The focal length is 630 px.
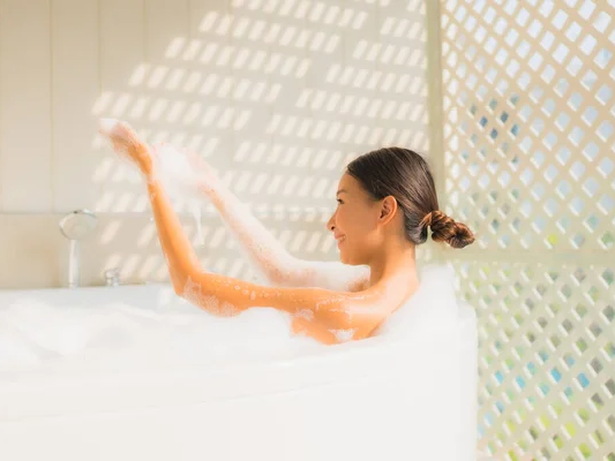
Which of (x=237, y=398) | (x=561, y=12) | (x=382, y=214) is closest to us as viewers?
(x=237, y=398)

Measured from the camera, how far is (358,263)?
153cm

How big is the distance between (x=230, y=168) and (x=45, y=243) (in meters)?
0.78

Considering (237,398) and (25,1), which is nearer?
(237,398)

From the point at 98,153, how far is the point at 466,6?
174 centimetres

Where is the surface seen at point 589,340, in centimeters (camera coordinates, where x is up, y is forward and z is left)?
(-40, 231, -102)

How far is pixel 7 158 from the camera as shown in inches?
88.2

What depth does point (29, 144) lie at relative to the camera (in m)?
2.27

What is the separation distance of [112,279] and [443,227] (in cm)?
134

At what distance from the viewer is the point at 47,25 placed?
2.31m

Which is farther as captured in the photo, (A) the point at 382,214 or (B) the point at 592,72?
(B) the point at 592,72

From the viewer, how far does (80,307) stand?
2.15 metres

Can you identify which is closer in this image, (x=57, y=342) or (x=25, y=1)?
(x=57, y=342)

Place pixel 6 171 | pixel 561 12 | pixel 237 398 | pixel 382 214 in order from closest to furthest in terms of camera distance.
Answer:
1. pixel 237 398
2. pixel 382 214
3. pixel 6 171
4. pixel 561 12

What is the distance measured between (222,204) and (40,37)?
3.38 ft

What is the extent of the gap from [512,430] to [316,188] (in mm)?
1316

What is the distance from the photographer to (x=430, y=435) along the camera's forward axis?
4.02 ft

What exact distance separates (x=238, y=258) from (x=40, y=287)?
0.76 m

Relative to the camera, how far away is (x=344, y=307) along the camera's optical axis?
1.31 metres

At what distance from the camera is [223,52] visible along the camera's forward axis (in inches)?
103

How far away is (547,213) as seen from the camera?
8.26 feet

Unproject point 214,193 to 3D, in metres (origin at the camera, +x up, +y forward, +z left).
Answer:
(0.11, 1.89, 0.28)

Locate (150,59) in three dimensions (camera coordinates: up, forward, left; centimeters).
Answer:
(67, 247, 62)
